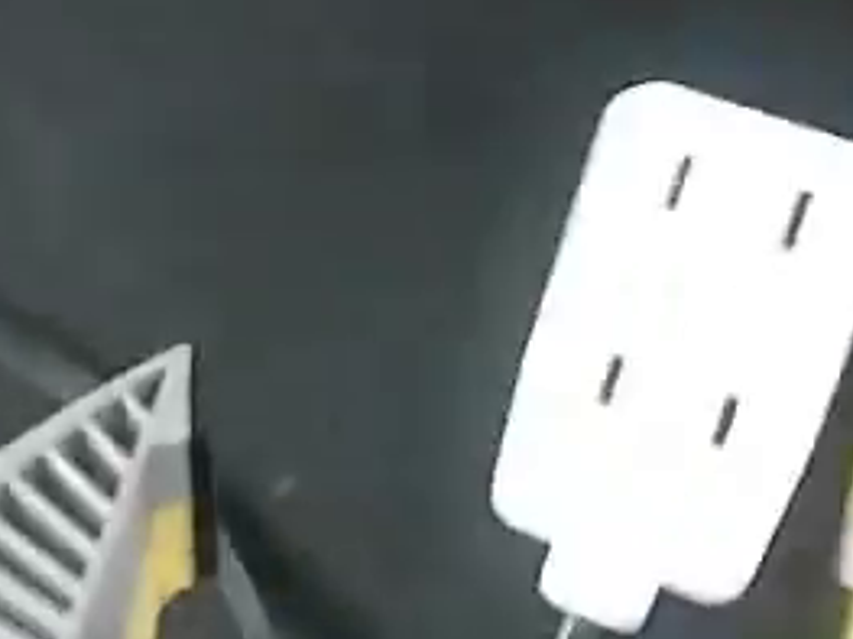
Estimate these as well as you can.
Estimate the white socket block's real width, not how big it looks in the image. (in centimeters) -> 3.3
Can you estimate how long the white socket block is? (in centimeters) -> 6.0
